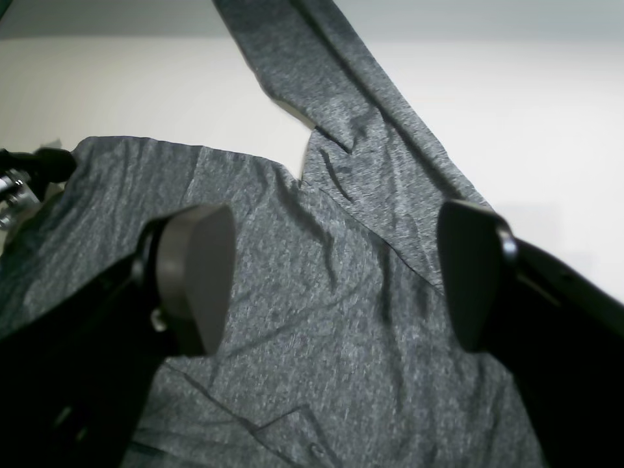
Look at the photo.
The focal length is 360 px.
Is it the case that the spot at pixel (x=138, y=205) lies farther from the camera than the spot at pixel (x=551, y=280)? (yes/no)
Yes
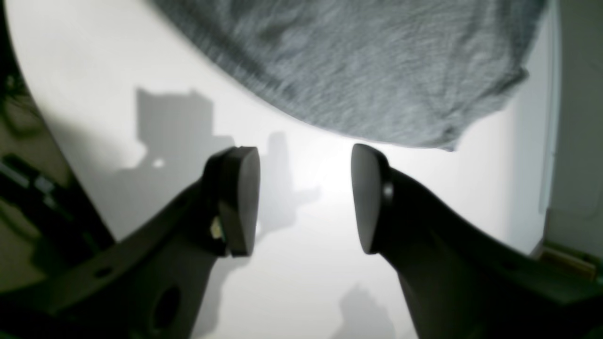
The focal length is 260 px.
Is it the case that the spot at pixel (x=444, y=151) lies farther from the camera than the spot at pixel (x=323, y=13)? (yes/no)
Yes
